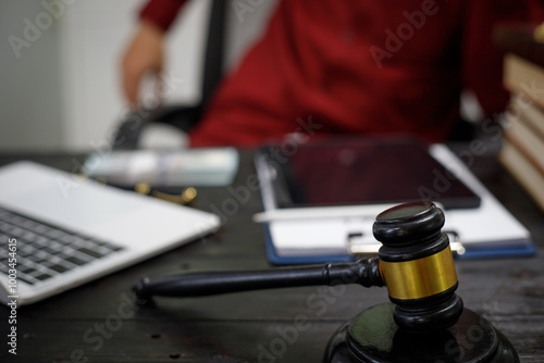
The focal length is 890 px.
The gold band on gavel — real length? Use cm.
roughly 4 centimetres
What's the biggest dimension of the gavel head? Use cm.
roughly 8 centimetres
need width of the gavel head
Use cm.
roughly 5 centimetres
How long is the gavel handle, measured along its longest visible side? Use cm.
roughly 17 centimetres
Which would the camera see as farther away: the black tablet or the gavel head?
the black tablet
